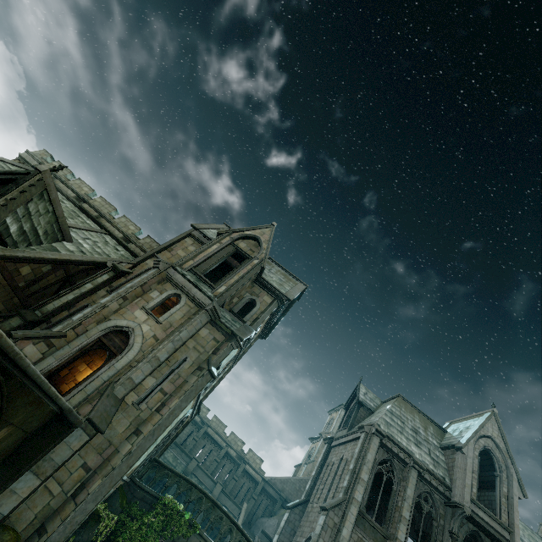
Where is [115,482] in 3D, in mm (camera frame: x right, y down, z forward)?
(-5864, 7974, 10227)

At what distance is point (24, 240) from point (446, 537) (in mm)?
31164

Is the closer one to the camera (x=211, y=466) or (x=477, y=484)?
(x=477, y=484)

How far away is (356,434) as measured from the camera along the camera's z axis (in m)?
22.7

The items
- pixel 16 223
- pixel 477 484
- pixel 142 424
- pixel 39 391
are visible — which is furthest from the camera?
pixel 477 484

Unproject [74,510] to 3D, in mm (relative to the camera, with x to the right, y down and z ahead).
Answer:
(-6749, 8201, 9289)

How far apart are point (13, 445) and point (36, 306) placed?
8.79 metres

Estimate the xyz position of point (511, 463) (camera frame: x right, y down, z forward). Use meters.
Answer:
(19.21, 15.42, 21.69)

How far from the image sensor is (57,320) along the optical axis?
14734 millimetres

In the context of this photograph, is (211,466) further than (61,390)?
Yes

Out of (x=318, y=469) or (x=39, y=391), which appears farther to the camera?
(x=318, y=469)

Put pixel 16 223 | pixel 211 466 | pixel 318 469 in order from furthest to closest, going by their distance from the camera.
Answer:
pixel 211 466
pixel 318 469
pixel 16 223

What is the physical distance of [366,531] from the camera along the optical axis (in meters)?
17.2

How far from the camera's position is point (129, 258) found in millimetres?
20328

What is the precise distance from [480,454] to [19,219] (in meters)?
37.5

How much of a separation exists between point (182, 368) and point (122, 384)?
2.78 metres

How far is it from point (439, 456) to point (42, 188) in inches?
1305

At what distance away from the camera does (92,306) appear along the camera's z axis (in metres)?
13.6

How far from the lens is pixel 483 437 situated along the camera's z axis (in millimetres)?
22625

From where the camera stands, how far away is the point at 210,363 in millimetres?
13789

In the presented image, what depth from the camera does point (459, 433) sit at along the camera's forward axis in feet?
78.3

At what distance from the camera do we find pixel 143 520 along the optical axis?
39.4 feet

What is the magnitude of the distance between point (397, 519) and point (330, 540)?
5.28 m
